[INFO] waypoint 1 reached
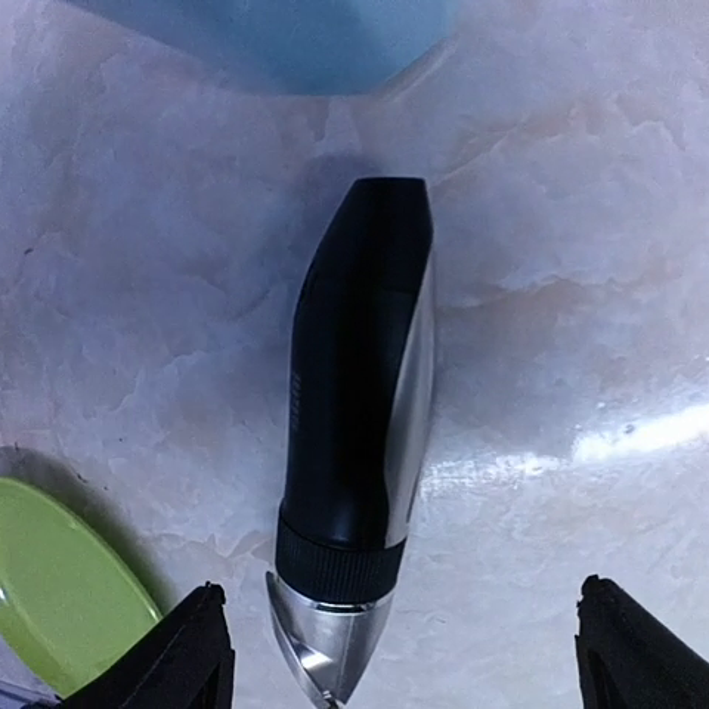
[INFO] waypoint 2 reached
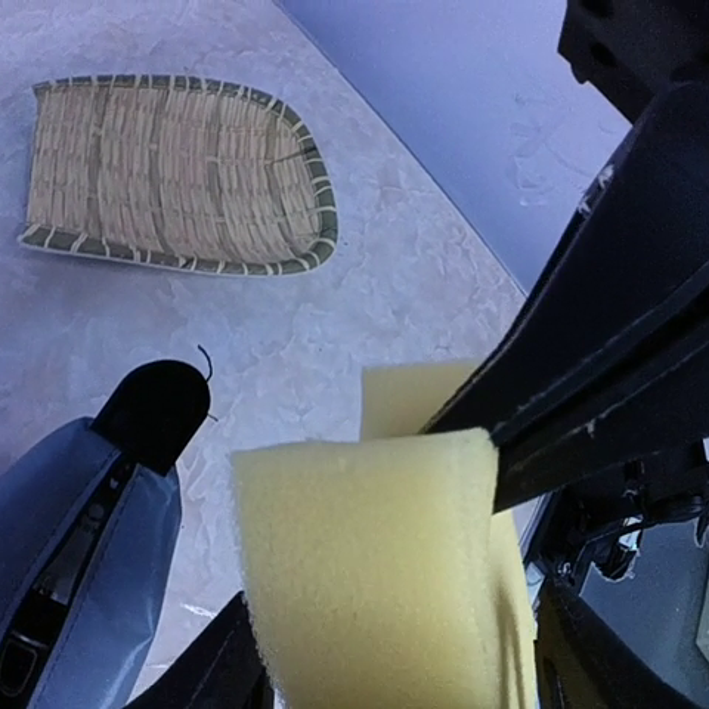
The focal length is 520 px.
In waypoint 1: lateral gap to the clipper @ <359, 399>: Left: 1.0 cm
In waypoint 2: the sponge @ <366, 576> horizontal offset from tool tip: Left: 0.5 cm
